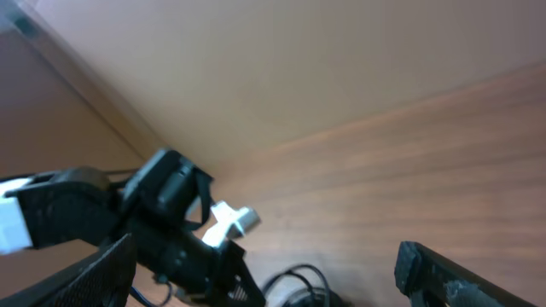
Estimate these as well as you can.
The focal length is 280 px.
farther item, point (141, 75) vs point (303, 236): point (141, 75)
point (66, 283) depth (from camera): 6.3 cm
lens-to-point (326, 35) distance: 60.7 cm
